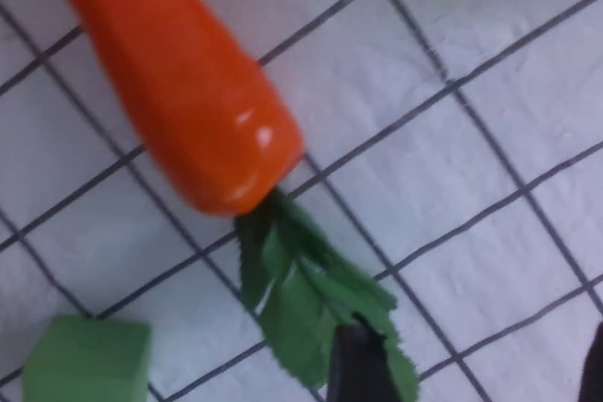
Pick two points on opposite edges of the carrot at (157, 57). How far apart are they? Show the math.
Physical span ≈ 3.3 cm
Edges: (115, 85), (216, 18)
Span in pixels = √((216 - 115)² + (85 - 18)²) = 121 px
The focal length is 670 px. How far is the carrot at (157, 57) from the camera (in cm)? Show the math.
Depth = focal length · physical span / span in pixels = 670 · 3.3 / 121 = 18.3 cm
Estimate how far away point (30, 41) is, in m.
0.209
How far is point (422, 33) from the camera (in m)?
0.198
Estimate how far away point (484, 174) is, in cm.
20.9
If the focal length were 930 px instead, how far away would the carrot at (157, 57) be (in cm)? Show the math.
Depth = focal length · physical span / span in pixels = 930 · 3.3 / 121 = 25.4 cm
